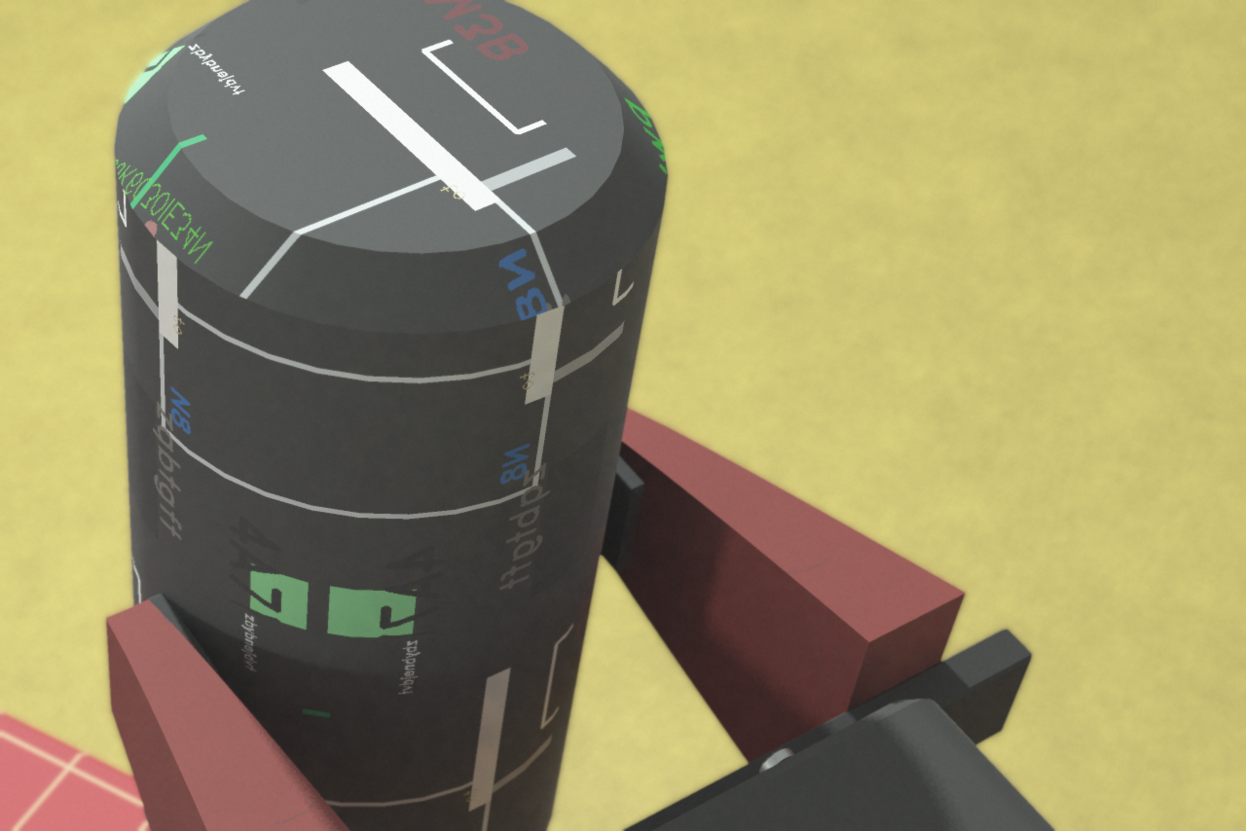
Operator: What's the 3D distance the point at (254,72) to the point at (224,343)? Use millimetres. Number only.
Robot: 34
Operator: What's the 3D distance the point at (428,719) to the point at (1048,561)? Use millimetres. Number only.
Robot: 1517
Operator: What's the 3D distance the point at (661,578) to the point at (806,824)? Use millimetres. Number only.
Robot: 62
Operator: Which one is less deep in the scene, the point at (1048,561) or the point at (224,343)?
Robot: point at (224,343)
Operator: Let me know whether the point at (254,72) is farther from the camera than 130 mm. Return a boolean.
Robot: True
Operator: Give me the range from the camera to the point at (806,824). Use millimetres. Number only.
Robot: 252
